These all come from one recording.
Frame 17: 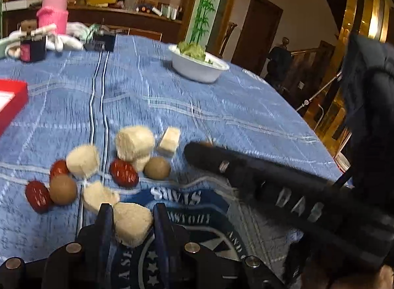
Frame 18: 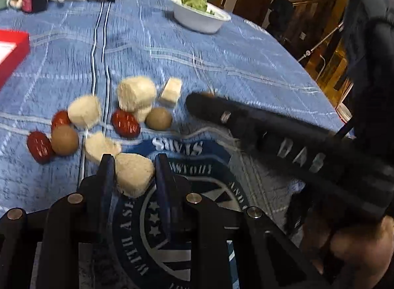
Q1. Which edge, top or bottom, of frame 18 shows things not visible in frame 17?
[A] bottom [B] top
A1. A

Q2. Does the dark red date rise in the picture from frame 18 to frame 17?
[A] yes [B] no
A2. B

